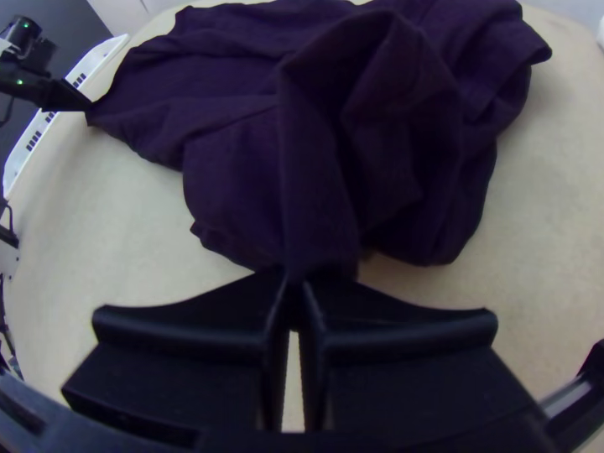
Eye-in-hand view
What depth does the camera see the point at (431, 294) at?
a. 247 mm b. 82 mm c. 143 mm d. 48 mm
c. 143 mm
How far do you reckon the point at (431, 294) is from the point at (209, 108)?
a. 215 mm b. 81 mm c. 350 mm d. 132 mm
a. 215 mm
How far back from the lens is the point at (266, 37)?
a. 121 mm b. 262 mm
b. 262 mm
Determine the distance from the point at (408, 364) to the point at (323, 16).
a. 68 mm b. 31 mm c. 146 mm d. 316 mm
d. 316 mm
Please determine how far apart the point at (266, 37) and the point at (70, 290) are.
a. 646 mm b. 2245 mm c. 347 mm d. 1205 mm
c. 347 mm
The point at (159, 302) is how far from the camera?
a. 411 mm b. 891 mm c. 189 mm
c. 189 mm
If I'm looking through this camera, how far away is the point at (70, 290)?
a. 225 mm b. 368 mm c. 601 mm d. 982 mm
a. 225 mm
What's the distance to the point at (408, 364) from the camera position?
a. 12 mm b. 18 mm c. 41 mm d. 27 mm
c. 41 mm
